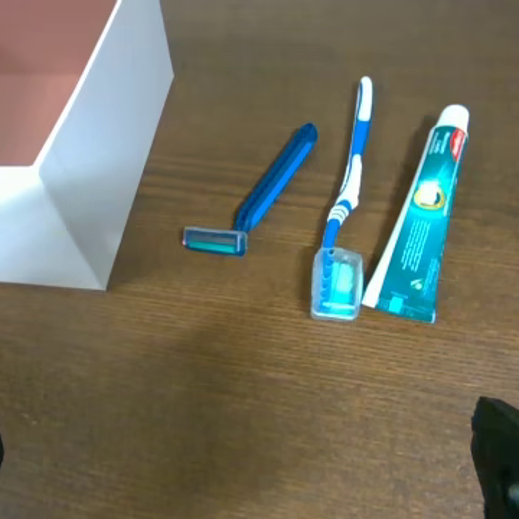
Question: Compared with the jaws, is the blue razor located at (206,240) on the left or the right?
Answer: Left

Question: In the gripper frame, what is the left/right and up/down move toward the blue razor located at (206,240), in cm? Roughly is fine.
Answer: Left: 1 centimeter, then down: 3 centimeters

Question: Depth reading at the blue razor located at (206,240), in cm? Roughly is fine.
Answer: 26 centimeters

